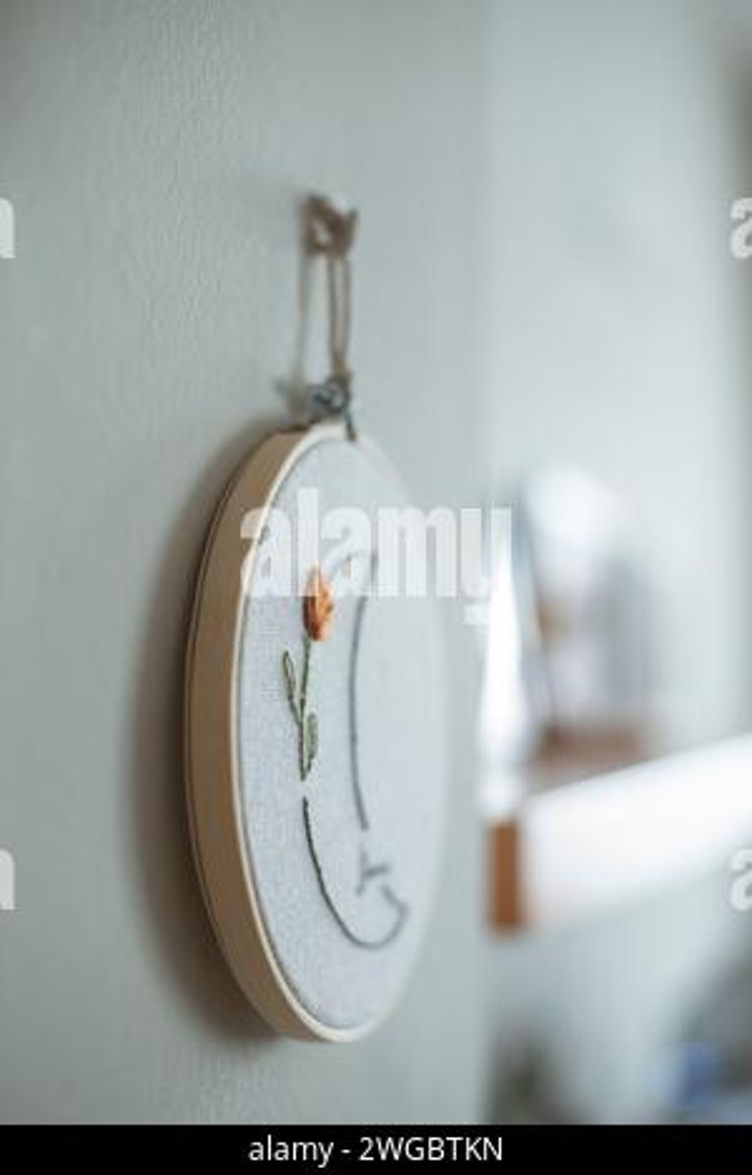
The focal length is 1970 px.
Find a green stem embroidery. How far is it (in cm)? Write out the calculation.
Location: (302, 707)
Endpoints: (304, 637), (307, 777)
Size in the image = √((307 − 304)² + (777 − 637)²) = 140 px
Actual size ≈ 4.0 cm
Depth = focal length × actual size / size in the image = 1970 × 4.0 / 140 = 56.3 cm
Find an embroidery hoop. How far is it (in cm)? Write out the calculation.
Location: (221, 745)
Endpoints: (251, 454), (282, 1030)
Size in the image = √((282 − 251)² + (1030 − 454)²) = 577 px
Actual size ≈ 15.4 cm
Depth = focal length × actual size / size in the image = 1970 × 15.4 / 577 = 52.6 cm
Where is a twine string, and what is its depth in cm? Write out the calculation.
Location: (337, 304)
Endpoints: (324, 196), (352, 439)
Size in the image = √((352 − 324)² + (439 − 196)²) = 245 px
Actual size ≈ 7.3 cm
Depth = focal length × actual size / size in the image = 1970 × 7.3 / 245 = 58.7 cm
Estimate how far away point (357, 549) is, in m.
0.589
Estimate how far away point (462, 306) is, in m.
0.687
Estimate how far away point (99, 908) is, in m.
0.499
